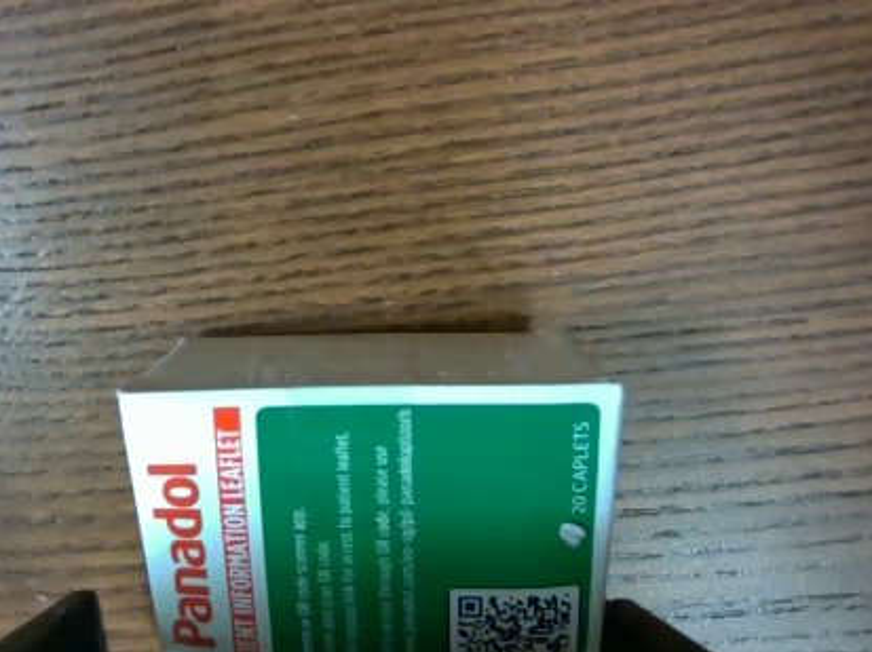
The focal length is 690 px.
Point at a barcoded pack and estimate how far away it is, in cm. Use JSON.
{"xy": [372, 471], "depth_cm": 6.9}
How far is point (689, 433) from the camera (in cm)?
9.7
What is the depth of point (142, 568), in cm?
10.4
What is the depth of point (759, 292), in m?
0.091
